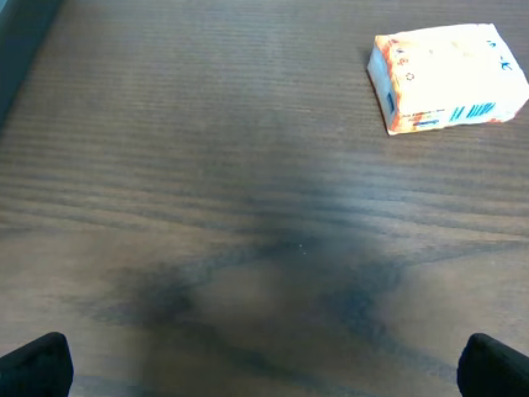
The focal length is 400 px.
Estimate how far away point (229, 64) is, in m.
0.248
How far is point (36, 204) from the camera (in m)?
0.210
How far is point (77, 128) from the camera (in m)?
0.230
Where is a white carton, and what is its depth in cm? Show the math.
Pixel: (446, 73)
Endpoints: (374, 85), (520, 68)
Apparent size = sqrt((520 - 374)^2 + (85 - 68)^2) = 147 px
True size ≈ 7.6 cm
Depth = focal length * true size / apparent size = 400 * 7.6 / 147 = 20.7 cm
